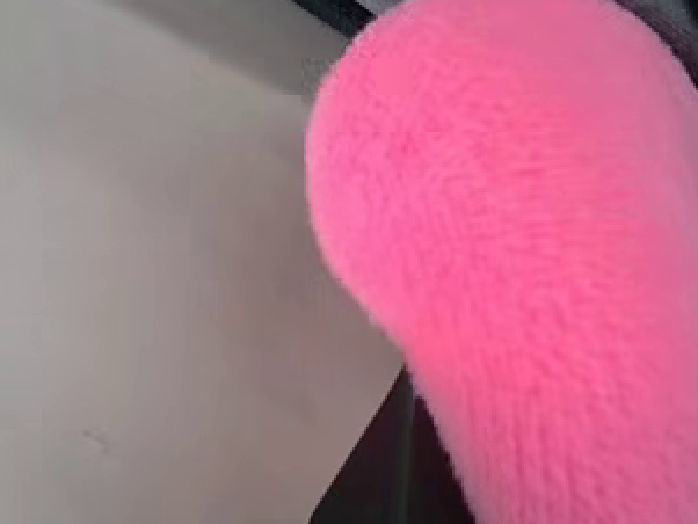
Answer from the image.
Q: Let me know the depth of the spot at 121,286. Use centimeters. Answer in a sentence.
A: The spot at 121,286 has a depth from the camera of 14.1 centimeters.
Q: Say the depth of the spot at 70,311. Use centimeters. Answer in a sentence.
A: The spot at 70,311 lies at roughly 14.0 centimeters from the camera.
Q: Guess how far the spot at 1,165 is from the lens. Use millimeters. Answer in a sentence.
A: The estimated depth of the spot at 1,165 from the camera is 148 millimeters.
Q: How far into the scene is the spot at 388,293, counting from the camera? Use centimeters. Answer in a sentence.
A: The z-distance from the camera to the spot at 388,293 is 6.9 centimeters.
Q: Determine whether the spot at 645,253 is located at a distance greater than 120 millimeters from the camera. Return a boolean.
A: false
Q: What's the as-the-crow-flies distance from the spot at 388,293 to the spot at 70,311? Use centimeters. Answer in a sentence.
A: In the real scene, the spot at 388,293 and the spot at 70,311 are separated by 8.3 centimeters, point to point.
